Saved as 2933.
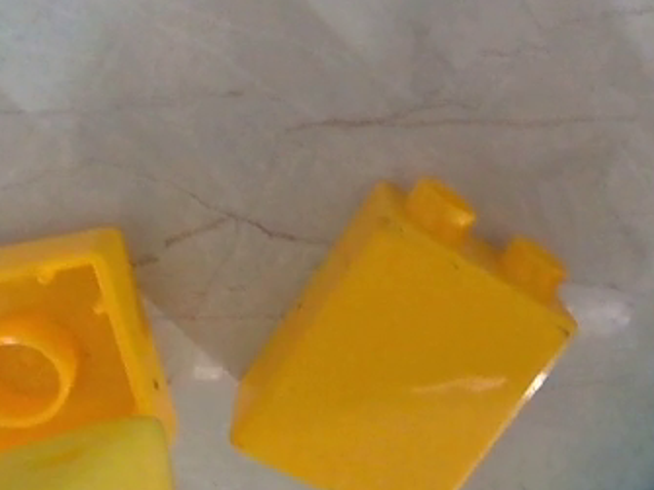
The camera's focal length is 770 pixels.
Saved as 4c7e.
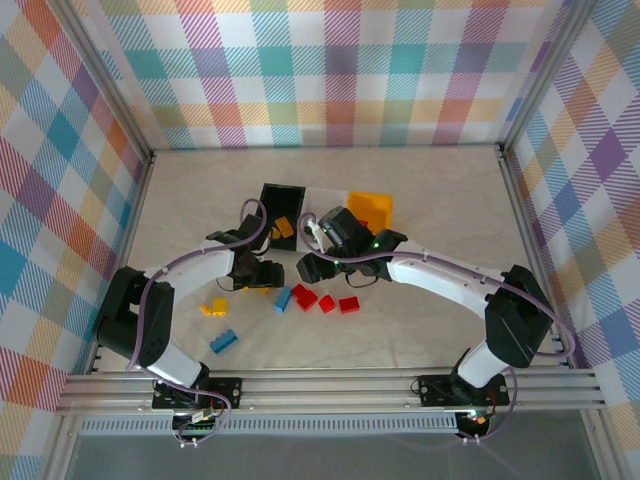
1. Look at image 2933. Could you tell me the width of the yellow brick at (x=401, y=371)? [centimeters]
3.3 cm
